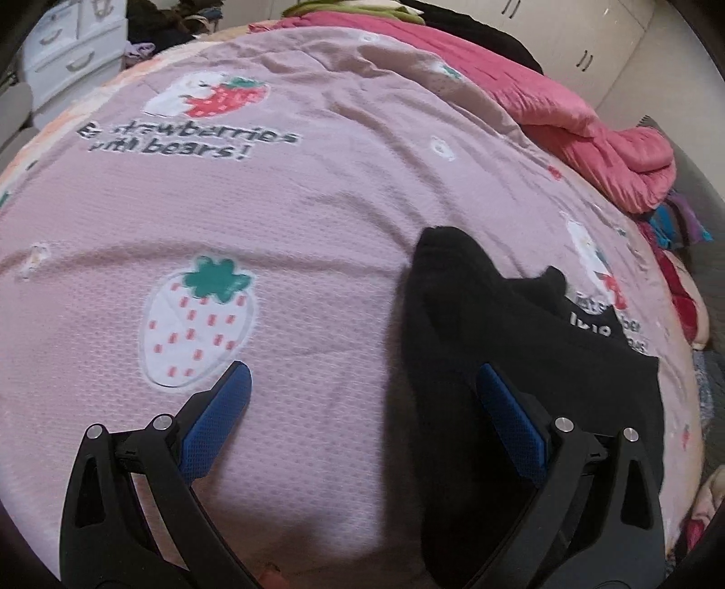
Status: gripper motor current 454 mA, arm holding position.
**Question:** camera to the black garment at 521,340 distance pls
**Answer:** 6.2 inches

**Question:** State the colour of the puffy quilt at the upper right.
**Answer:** The puffy quilt is bright pink.

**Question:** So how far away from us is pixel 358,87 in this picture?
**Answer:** 11.4 inches

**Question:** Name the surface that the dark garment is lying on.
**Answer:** A bed with a printed sheet

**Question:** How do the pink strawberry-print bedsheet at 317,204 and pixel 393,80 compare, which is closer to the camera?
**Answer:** the pink strawberry-print bedsheet at 317,204

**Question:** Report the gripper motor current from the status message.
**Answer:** 454 mA

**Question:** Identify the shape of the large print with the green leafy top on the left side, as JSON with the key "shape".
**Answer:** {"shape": "strawberry"}

